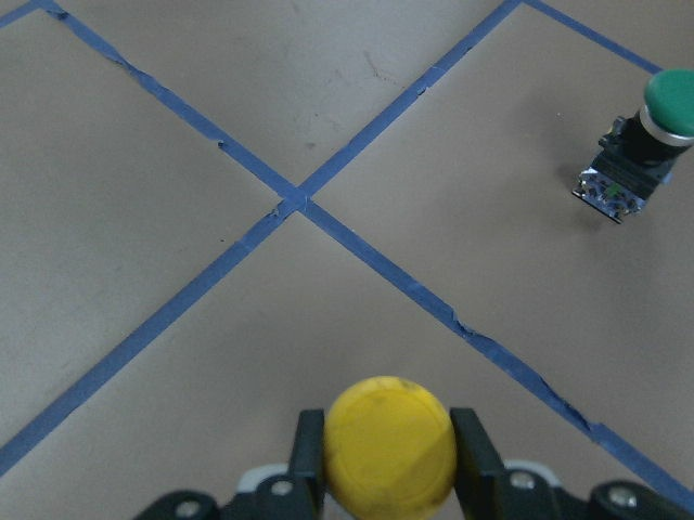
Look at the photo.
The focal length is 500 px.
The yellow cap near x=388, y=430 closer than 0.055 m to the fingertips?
yes
